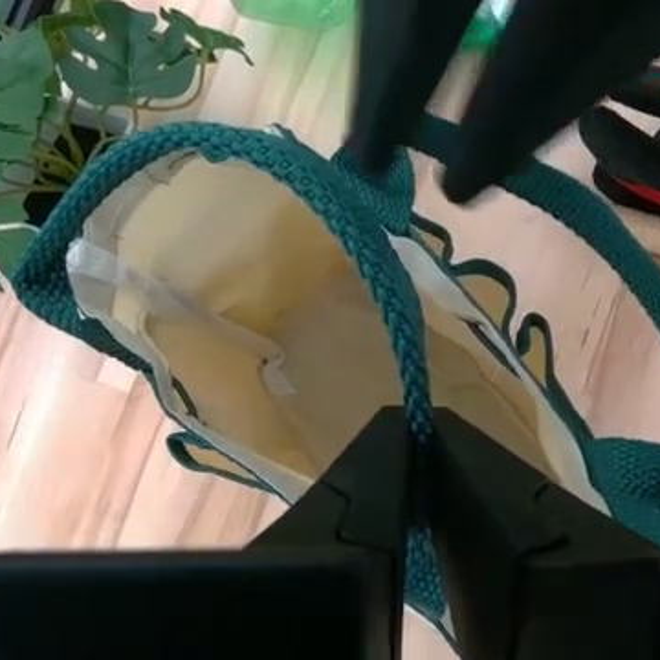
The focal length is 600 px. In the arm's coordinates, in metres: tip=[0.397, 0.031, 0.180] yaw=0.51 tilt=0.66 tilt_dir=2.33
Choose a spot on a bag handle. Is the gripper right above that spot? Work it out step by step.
Bag handle: pixel (387, 275)
Where the gripper would land: (461, 481)
Gap right in the picture: about -0.002 m
Gap up in the picture: about 0.023 m
Picture right, in the arm's axes = (cos(yaw), sin(yaw)) = (cos(0.51), sin(0.51)) = (0.873, 0.488)
Picture up, in the arm's axes = (-sin(yaw), cos(yaw)) = (-0.488, 0.873)
Move = gap right * picture right + gap up * picture up = -0.002 * (0.873, 0.488) + 0.023 * (-0.488, 0.873) = (-0.013, 0.019) m
New position = tip + move = (0.397, 0.031) + (-0.013, 0.019) = (0.384, 0.050) m
Length of the move = sqrt((-0.013)^2 + 0.019^2) = 0.023 m
Lined up (within 0.02 m)? 0.023 >= 0.02, so no
